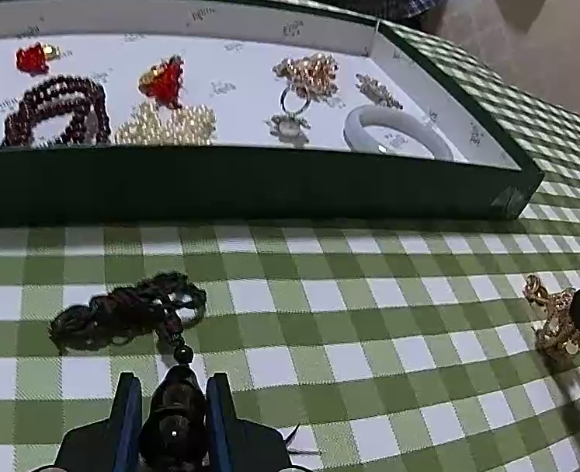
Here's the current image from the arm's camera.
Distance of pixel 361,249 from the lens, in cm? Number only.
20.3
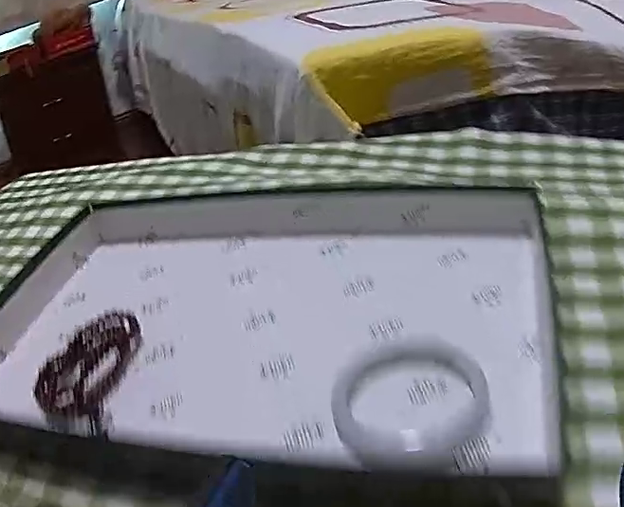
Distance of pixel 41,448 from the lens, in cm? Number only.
24.5
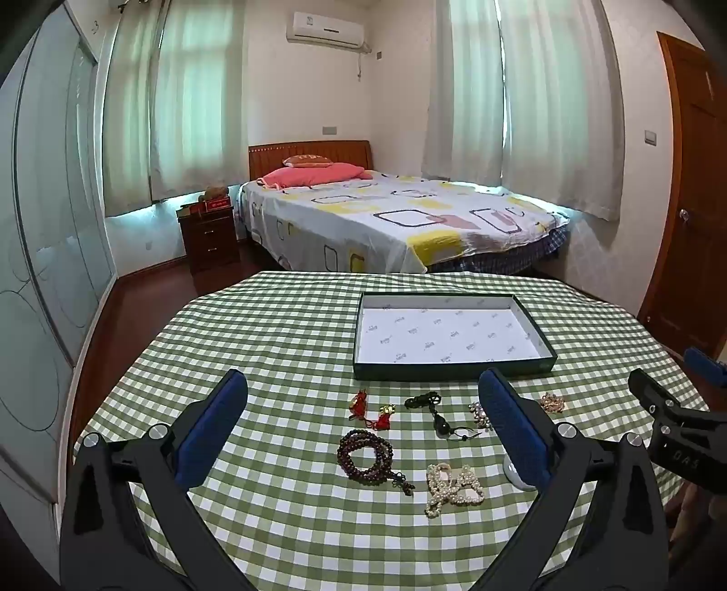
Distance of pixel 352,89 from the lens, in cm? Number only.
243.4
